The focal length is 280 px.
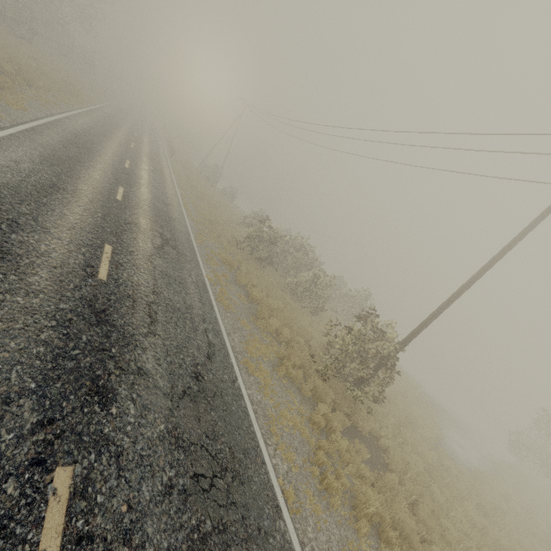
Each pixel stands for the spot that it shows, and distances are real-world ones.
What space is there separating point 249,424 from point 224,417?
71 cm

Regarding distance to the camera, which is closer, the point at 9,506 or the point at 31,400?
the point at 9,506

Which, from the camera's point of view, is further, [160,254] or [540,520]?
[540,520]

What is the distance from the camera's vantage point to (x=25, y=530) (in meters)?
2.63

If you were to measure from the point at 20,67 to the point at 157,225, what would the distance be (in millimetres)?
14587

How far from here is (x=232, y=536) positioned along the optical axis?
154 inches

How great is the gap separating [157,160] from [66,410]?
24.7 meters

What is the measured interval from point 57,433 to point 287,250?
808 inches

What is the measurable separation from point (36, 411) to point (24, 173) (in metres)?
7.48

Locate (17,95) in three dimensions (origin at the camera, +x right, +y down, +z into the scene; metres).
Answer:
(-12.28, -8.59, 13.12)

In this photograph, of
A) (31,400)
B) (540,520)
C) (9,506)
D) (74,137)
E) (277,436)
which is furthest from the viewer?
(540,520)

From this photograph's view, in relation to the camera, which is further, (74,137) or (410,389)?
(410,389)

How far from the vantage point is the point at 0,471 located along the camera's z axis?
2.83 metres

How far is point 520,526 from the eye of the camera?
42.9 ft

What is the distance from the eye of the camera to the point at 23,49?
22750 millimetres

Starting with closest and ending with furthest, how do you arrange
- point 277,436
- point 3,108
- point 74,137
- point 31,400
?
point 31,400
point 277,436
point 3,108
point 74,137

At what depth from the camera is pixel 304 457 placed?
6680mm

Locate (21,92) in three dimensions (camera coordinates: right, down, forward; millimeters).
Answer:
(-12892, -9271, 13961)
